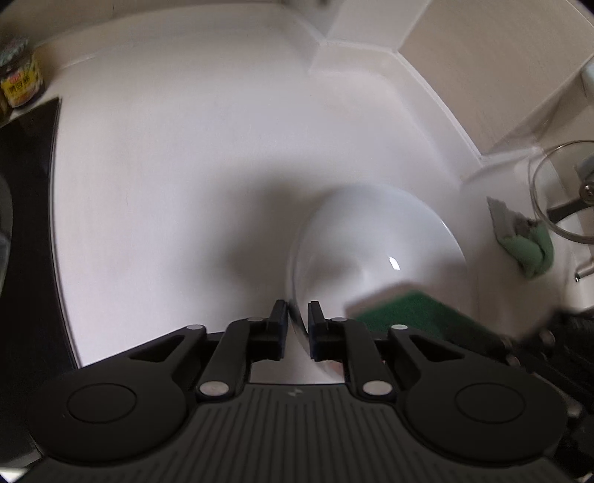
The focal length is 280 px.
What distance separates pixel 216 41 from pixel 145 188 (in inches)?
10.70

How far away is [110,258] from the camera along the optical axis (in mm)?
196

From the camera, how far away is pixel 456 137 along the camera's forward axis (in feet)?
1.103

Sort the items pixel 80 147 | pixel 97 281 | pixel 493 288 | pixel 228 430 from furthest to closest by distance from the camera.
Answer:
1. pixel 493 288
2. pixel 80 147
3. pixel 97 281
4. pixel 228 430

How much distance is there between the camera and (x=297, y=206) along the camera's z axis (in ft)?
0.856

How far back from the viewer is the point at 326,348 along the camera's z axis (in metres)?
0.094

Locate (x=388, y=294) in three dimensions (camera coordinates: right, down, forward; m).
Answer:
(0.075, 0.038, 0.205)

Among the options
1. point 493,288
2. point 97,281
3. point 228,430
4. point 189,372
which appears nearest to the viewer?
point 228,430

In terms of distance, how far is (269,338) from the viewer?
9.3 cm

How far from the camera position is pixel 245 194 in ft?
0.821

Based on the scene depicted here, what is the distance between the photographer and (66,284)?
0.579ft

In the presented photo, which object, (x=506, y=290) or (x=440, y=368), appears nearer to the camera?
(x=440, y=368)

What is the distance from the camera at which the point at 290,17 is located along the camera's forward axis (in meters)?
0.340

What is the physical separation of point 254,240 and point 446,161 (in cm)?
32.1

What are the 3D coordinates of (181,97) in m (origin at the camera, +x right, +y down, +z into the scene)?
(-0.130, -0.174, 0.270)

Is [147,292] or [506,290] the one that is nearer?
[147,292]

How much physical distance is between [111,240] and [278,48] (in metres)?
0.360

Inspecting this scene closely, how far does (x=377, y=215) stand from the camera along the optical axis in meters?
0.196

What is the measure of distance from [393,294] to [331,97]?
0.274 metres

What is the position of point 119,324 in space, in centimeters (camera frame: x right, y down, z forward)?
(-13.7, 6.2, 18.2)

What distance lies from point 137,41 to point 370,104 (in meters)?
0.365

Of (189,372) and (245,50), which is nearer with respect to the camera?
(189,372)

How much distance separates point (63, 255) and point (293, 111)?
292mm
